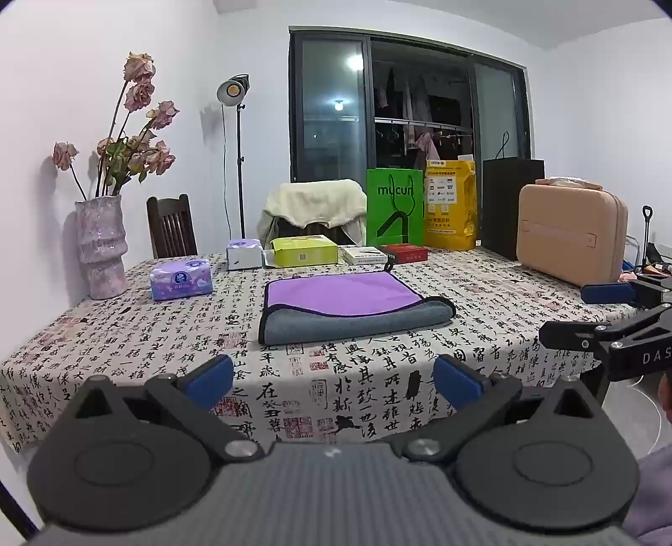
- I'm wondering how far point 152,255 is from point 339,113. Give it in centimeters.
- The distance separating point 339,113 and point 152,255 is roughly 187.9 centimeters.
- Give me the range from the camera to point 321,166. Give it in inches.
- The camera sees point 321,166 at a depth of 94.1 inches.
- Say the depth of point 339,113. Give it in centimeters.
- In this image, the depth of point 339,113 is roughly 227.2 centimeters.
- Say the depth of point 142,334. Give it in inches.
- Seen from the camera, point 142,334 lies at a depth of 17.3 inches.
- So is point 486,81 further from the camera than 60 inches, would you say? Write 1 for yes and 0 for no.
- 1
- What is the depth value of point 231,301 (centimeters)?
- Relative to the camera, point 231,301 sits at a depth of 58.2 centimeters.
